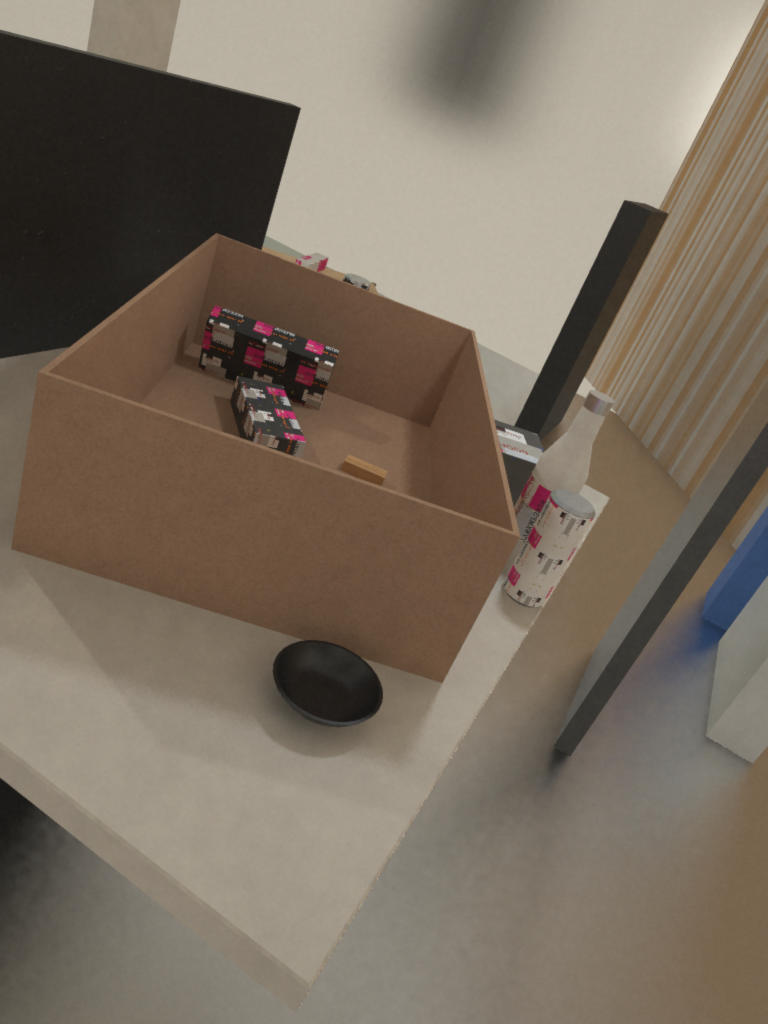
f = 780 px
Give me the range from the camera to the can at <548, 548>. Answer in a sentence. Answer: The camera sees the can at <548, 548> at a depth of 85.3 centimeters.
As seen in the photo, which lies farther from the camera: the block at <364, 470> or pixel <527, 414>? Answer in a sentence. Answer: Of the pair the block at <364, 470> and pixel <527, 414>, the one farther out is pixel <527, 414>.
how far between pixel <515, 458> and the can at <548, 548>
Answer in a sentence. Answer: The 3D distance between pixel <515, 458> and the can at <548, 548> comes to 19.2 centimeters.
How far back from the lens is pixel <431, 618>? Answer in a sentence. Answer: The distance from the camera to pixel <431, 618> is 69.2 centimeters.
